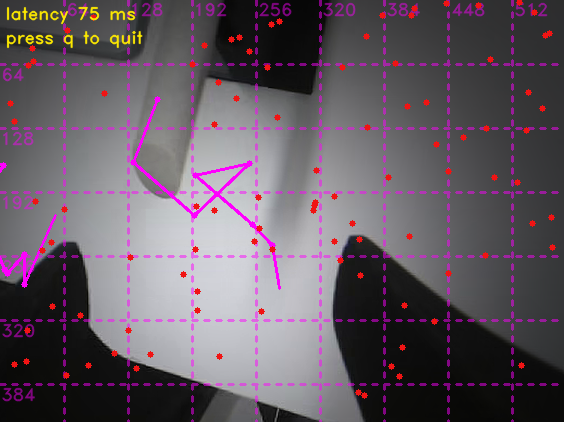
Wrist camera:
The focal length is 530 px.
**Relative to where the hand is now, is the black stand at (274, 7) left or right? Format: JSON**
{"result": "right"}

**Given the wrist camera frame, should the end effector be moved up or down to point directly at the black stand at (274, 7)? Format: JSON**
{"result": "up"}

